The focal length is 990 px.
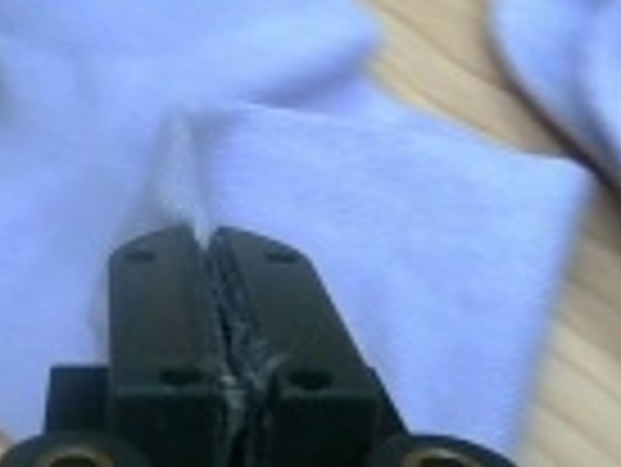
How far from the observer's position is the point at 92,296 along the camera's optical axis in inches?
4.76

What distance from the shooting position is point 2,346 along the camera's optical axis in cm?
12.2

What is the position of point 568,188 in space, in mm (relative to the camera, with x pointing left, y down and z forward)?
(-34, -6, 144)

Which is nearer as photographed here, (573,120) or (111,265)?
(111,265)

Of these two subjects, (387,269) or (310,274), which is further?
(387,269)

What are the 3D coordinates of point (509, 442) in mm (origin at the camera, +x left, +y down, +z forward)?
(-22, 24, 121)

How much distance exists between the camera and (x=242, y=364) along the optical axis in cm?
8.4

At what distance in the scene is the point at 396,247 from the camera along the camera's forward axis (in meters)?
0.128

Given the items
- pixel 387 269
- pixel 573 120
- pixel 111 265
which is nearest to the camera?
pixel 111 265

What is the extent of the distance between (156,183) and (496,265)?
43 mm

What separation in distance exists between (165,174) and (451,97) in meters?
0.065

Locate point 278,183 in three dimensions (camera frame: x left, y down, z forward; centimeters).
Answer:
(0.5, -0.6, 13.1)

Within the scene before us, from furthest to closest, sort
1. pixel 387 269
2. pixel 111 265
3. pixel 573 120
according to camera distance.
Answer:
1. pixel 573 120
2. pixel 387 269
3. pixel 111 265

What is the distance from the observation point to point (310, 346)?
81 millimetres

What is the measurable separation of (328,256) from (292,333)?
0.145 ft

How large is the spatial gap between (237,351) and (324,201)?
0.156ft

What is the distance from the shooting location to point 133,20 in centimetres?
15.3

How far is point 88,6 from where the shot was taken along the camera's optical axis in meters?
0.154

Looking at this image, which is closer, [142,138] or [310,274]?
[310,274]

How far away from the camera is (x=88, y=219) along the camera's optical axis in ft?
0.418

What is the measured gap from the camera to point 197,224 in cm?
10.9

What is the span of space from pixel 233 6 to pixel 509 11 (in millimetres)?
47

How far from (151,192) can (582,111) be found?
0.244ft
